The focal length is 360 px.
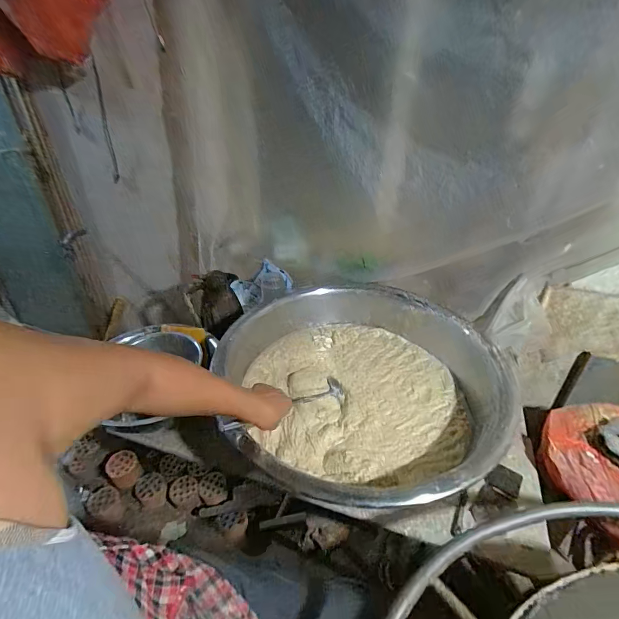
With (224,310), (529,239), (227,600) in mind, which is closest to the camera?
(227,600)

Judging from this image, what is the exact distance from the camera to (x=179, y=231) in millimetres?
1274

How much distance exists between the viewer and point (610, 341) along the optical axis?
89.4 cm

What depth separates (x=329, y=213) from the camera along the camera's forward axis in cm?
106.3

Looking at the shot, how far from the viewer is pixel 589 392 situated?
94.2cm

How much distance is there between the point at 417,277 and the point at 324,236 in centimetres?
33.1

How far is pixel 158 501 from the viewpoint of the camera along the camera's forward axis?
127.9 cm

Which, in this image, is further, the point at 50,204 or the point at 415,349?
the point at 50,204

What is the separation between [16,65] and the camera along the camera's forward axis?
3.314ft

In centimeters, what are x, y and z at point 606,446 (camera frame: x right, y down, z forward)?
(55.6, 25.6, 68.2)

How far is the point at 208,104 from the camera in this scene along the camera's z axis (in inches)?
37.79

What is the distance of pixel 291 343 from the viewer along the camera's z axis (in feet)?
3.138

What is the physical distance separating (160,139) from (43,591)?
1163 mm

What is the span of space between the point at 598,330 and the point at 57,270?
69.72 inches

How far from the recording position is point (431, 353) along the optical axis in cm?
92.4

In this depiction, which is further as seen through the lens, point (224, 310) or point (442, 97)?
point (224, 310)

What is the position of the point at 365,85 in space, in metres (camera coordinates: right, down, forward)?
(0.119, -0.476, 0.774)

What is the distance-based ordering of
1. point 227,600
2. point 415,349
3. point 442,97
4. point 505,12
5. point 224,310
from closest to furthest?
point 227,600 < point 505,12 < point 442,97 < point 415,349 < point 224,310

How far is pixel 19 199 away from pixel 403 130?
1.318m

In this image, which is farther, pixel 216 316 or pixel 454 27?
pixel 216 316

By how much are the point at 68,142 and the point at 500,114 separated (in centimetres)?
123.6

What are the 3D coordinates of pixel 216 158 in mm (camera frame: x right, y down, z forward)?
(-273, -440, 1063)

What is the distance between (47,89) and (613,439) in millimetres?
1626
